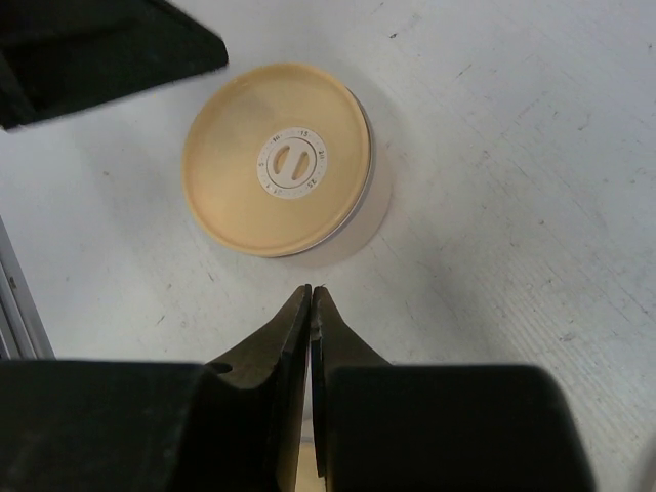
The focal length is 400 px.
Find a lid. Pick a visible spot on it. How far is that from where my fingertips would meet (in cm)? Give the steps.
Where the fingertips would meet: at (311, 296), depth ≈ 14.9 cm
Lid: at (277, 158), depth ≈ 23.3 cm
Ahead = object depth − fingertip depth = 23.3 − 14.9 = 8.4 cm
Right of the fingertips ≈ -2.3 cm
Down from the fingertips ≈ -7.1 cm
Total distance = √(ahead² + right² + down²) = √(8.4² + (-2.3)² + (-7.1)²) = 11.2 cm
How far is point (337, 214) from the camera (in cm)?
21.2
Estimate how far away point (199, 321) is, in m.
0.317
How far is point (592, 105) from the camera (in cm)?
24.3
